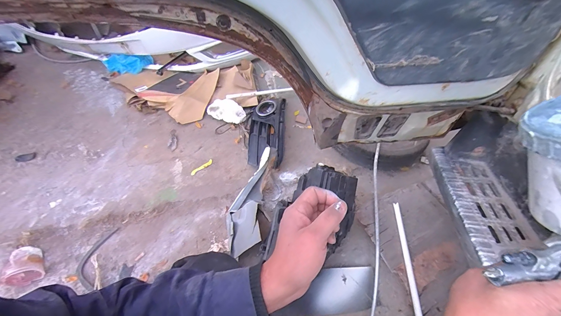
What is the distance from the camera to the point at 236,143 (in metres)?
1.23

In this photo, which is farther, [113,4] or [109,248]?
[109,248]

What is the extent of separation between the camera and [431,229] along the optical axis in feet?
3.06

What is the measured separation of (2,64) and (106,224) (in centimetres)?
155.2

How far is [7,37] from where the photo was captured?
1684mm

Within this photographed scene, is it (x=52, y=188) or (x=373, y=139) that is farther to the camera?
(x=52, y=188)

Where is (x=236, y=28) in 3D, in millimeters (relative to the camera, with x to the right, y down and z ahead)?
(-73, -214, 404)

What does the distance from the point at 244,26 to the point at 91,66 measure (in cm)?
170.6

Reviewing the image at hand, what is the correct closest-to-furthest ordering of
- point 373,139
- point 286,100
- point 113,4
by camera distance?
1. point 113,4
2. point 373,139
3. point 286,100

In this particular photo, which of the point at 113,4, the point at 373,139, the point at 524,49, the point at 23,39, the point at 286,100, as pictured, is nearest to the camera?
the point at 113,4

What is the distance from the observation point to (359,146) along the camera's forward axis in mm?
1110

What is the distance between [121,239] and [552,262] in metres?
1.13

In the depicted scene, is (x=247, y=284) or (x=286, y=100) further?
(x=286, y=100)

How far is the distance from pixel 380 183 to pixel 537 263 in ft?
3.04

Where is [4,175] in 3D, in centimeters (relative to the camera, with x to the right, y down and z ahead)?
(-120.5, 7.8, 106.9)

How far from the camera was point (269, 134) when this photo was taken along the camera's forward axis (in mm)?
1222

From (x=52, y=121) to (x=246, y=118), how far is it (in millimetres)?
1013

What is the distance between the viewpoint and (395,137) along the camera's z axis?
65.4 cm

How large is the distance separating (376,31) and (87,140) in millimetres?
1406

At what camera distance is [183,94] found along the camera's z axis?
1.33 meters

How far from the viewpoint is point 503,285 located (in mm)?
283

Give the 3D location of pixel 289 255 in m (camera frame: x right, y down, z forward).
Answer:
(0.011, 0.116, 0.291)

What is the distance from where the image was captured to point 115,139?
1.19 metres
